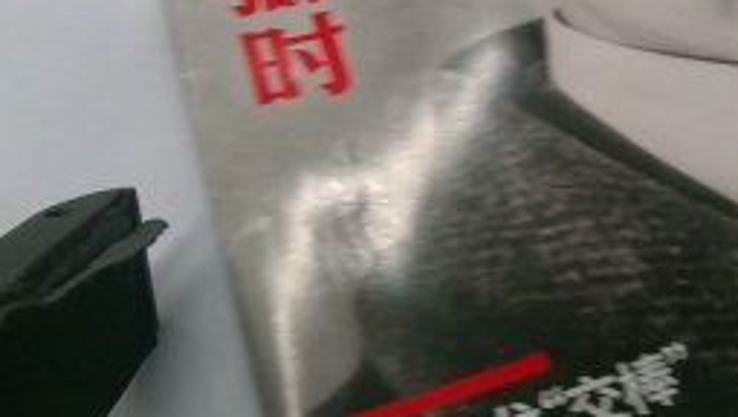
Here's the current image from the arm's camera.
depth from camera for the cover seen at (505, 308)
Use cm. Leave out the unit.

10

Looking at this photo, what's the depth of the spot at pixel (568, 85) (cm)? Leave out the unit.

12

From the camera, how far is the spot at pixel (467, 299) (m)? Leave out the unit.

0.10

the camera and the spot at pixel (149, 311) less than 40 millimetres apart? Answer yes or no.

no

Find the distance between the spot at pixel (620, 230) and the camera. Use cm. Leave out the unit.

10

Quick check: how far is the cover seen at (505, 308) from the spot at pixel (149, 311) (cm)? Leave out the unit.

5

